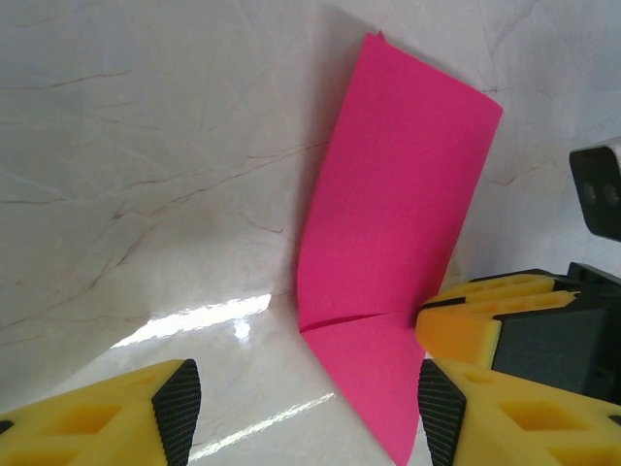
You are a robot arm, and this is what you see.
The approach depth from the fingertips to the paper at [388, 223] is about 7.3 centimetres.
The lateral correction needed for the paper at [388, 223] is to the right.
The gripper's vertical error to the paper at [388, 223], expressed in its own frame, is 0.8 centimetres up.
